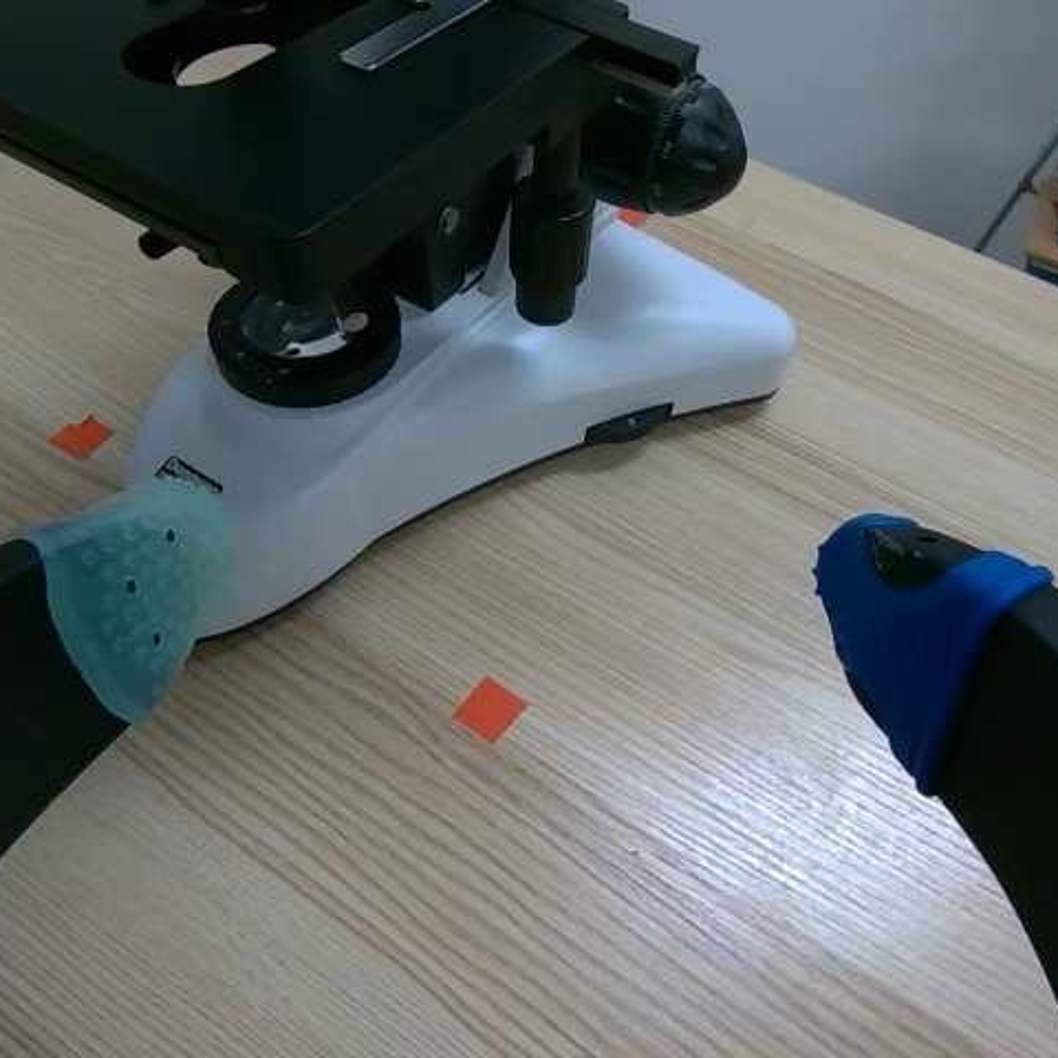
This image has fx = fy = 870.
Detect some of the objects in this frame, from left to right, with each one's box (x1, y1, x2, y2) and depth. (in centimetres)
1. orange tape square: [51, 417, 115, 461]; 36.2 cm
2. orange tape square: [454, 677, 527, 743]; 31.2 cm

